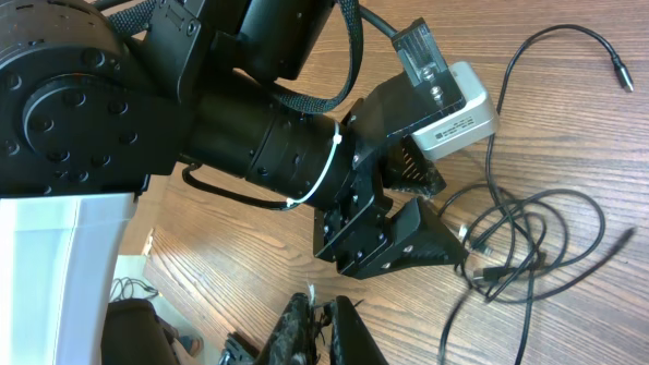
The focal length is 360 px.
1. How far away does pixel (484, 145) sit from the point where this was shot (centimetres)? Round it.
47 cm
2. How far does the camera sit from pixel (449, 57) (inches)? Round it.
21 in
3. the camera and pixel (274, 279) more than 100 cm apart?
nope
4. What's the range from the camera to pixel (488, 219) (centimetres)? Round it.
45 cm
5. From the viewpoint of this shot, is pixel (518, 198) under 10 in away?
nope
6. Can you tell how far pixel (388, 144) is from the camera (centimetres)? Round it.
19 cm
